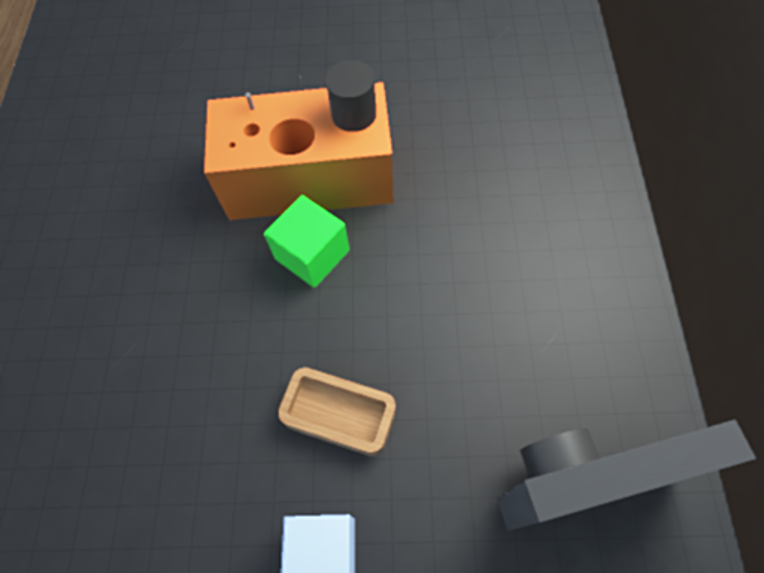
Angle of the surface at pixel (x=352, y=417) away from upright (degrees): 90
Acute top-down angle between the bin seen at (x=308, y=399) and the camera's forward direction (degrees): 66
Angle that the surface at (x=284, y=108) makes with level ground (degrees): 0
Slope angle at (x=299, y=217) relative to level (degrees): 0
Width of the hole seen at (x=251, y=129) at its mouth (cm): 1.4
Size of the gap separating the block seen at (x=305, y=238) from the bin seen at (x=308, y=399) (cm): 7.2
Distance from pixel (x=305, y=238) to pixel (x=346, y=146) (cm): 7.8
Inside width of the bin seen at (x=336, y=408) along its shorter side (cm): 3.1
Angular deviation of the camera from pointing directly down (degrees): 25
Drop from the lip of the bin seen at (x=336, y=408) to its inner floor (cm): 1.1
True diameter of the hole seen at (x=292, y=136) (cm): 3.6
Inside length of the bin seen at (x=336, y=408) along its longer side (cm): 6.6
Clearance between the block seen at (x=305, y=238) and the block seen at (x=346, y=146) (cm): 1.2
